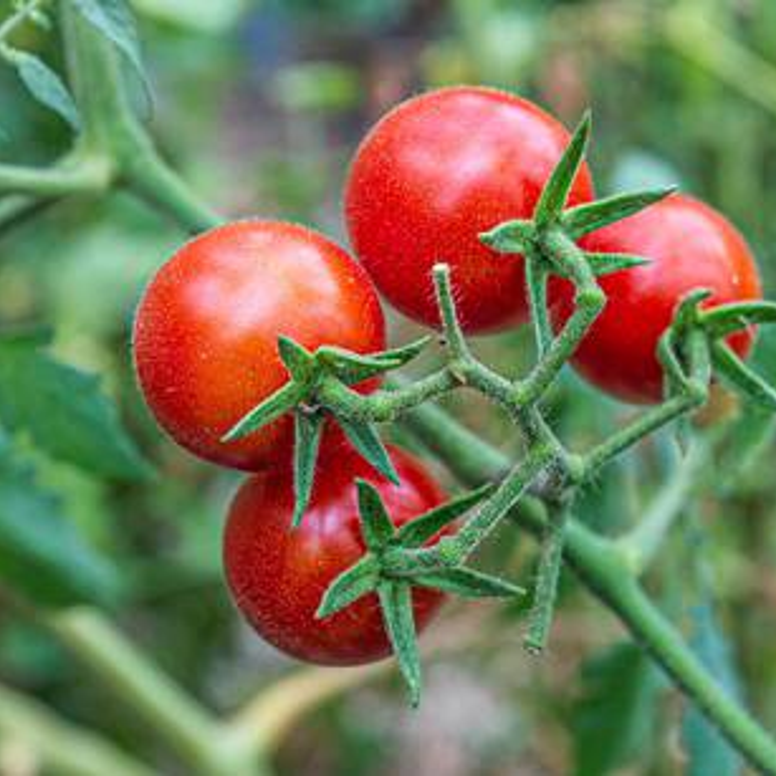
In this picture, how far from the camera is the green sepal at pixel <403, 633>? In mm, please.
264
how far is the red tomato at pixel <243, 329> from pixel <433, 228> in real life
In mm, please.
33
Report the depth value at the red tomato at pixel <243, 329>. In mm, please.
270
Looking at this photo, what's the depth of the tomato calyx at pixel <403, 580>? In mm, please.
268
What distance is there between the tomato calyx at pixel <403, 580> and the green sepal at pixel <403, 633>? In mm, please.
7
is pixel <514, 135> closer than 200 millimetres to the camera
No
